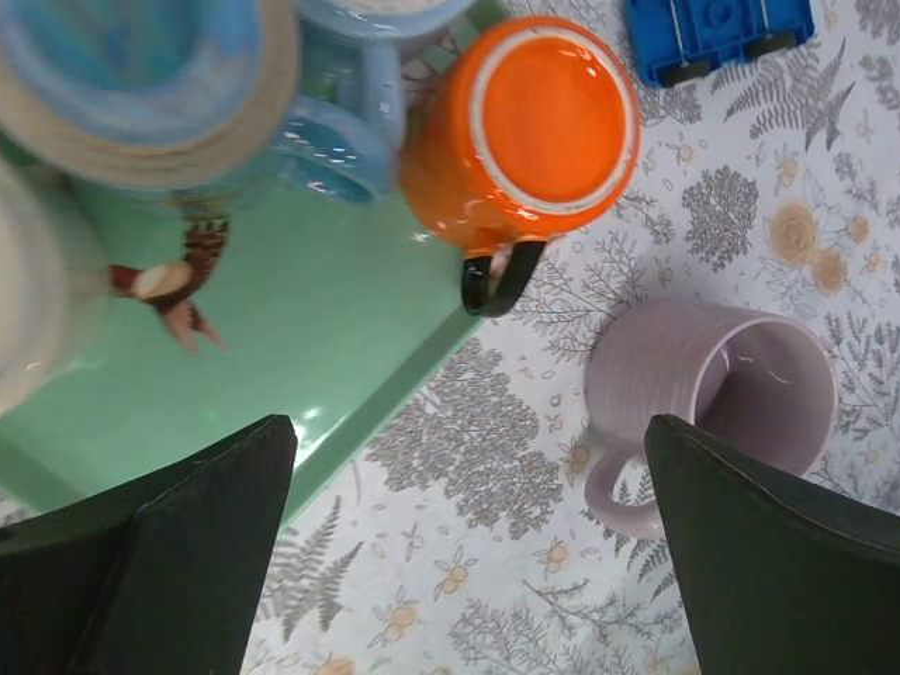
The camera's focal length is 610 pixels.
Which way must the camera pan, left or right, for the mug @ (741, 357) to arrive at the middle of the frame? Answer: right
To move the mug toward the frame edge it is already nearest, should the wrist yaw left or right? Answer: left
